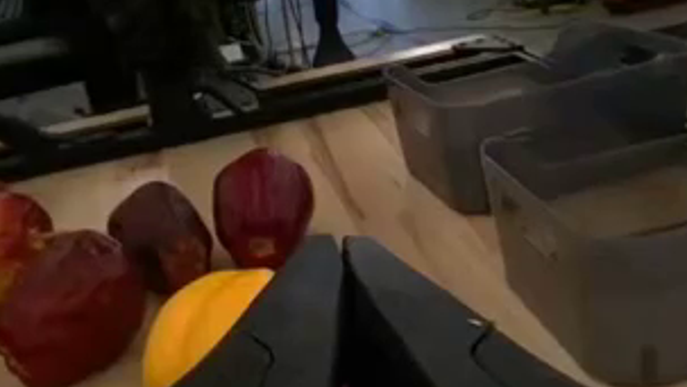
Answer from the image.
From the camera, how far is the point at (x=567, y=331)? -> I'd say 0.359 m.
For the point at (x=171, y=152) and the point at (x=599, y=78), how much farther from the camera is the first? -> Depth difference is 0.212 m.
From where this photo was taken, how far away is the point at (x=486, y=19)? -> 3.997 m, roughly.
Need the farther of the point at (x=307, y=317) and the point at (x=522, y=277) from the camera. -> The point at (x=522, y=277) is the more distant one.
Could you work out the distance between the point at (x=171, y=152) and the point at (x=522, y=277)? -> Looks like 0.415 m.
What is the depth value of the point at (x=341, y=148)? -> Somewhere near 0.664 m.
